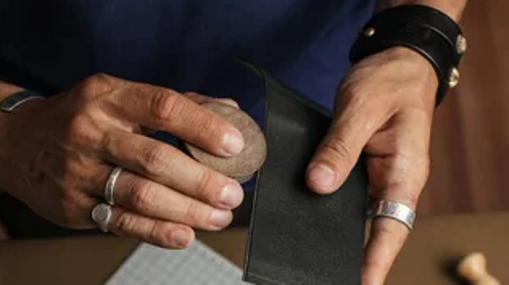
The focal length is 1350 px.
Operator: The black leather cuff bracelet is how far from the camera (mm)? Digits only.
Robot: 1010
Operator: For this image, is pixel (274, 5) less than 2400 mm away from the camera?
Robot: Yes
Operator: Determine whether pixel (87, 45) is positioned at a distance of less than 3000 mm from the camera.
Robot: Yes
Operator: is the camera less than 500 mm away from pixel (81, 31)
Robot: No
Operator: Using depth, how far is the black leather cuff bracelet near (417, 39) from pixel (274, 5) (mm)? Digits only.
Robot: 124
